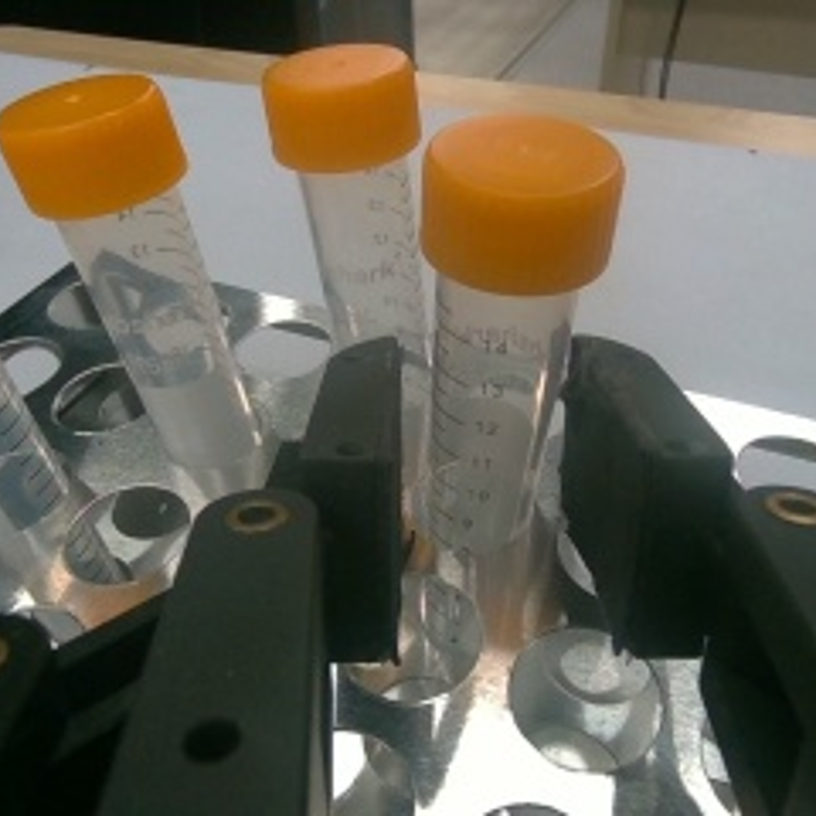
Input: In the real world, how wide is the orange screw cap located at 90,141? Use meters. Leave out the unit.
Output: 0.019
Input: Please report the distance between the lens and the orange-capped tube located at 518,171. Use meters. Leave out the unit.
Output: 0.064
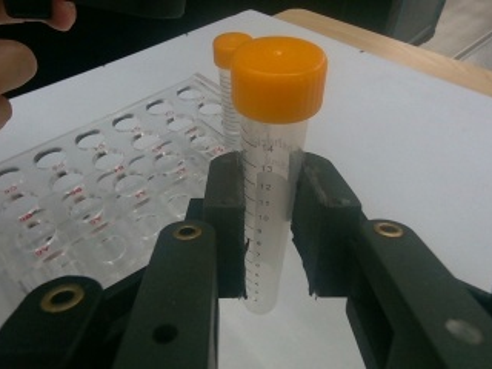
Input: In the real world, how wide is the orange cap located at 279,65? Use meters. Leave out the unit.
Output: 0.019
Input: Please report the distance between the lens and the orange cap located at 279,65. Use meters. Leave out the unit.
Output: 0.064
